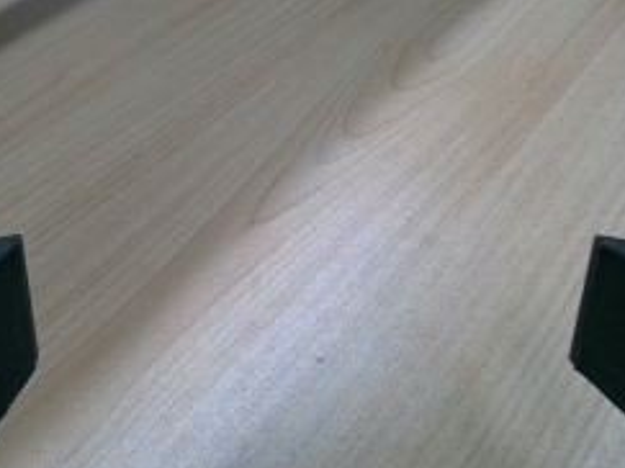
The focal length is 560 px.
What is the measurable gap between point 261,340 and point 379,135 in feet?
0.27

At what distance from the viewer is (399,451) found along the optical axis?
0.383ft

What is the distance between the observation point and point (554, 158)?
0.17m

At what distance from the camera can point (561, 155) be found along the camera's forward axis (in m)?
0.17

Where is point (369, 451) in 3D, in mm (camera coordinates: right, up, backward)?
(11, -44, -117)

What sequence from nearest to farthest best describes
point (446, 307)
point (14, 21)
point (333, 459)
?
point (333, 459) < point (446, 307) < point (14, 21)

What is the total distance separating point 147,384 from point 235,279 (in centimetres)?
3.6

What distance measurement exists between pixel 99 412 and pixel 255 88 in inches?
5.09

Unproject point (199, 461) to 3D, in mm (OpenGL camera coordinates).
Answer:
(-24, -48, -117)

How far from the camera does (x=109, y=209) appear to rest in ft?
0.56

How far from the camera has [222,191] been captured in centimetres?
17.2

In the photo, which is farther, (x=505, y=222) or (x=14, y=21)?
(x=14, y=21)

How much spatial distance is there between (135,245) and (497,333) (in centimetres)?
10.0

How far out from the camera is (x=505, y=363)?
5.03 inches

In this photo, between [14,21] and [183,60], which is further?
[14,21]

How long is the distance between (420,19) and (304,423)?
171 mm

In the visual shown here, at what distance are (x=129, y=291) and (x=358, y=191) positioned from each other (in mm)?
72

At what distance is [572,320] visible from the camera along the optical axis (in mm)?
134

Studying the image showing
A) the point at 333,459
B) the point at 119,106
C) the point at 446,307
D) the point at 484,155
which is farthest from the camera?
the point at 119,106

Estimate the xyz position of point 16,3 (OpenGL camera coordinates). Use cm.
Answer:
(-16.2, 12.7, -28.6)

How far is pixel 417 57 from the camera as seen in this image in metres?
0.21

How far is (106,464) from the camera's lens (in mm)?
118

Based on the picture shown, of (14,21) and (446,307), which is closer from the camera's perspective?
(446,307)
